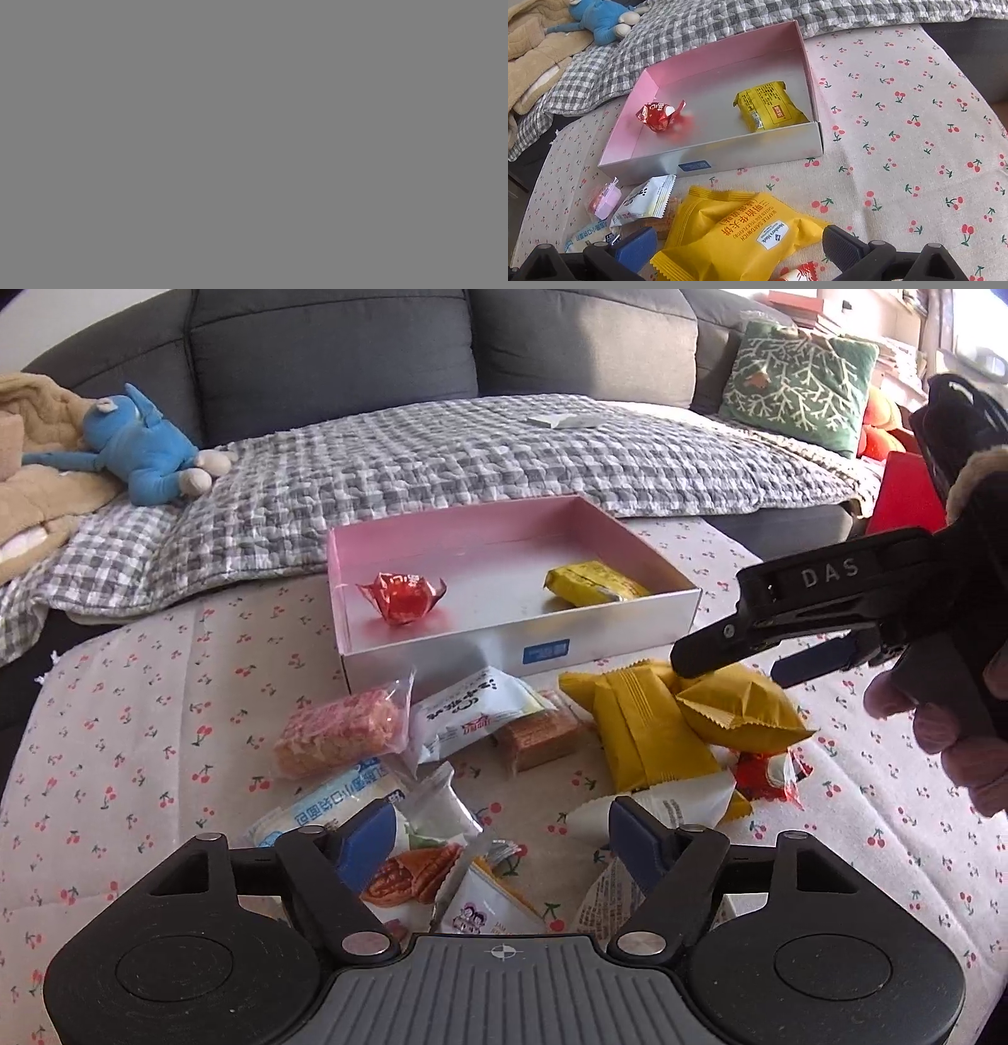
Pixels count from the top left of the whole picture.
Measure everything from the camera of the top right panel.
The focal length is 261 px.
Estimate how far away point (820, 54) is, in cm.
31.2
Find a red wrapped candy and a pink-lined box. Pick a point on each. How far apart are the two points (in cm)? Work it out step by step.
Red wrapped candy: pixel (658, 114), depth ~ 32.1 cm
Pink-lined box: pixel (714, 157), depth ~ 24.3 cm
Difference across the image ~ 10.1 cm
Depth difference = 32.1 - 24.3 = 7.8 cm
Distance = sqrt(difference across the image**2 + depth difference**2) = sqrt(10.1**2 + 7.8**2) = 12.8 cm
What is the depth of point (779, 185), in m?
0.231
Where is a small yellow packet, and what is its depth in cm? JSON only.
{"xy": [768, 105], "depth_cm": 24.9}
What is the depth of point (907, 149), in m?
0.198
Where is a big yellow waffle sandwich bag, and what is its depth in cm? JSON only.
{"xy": [735, 238], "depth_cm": 15.1}
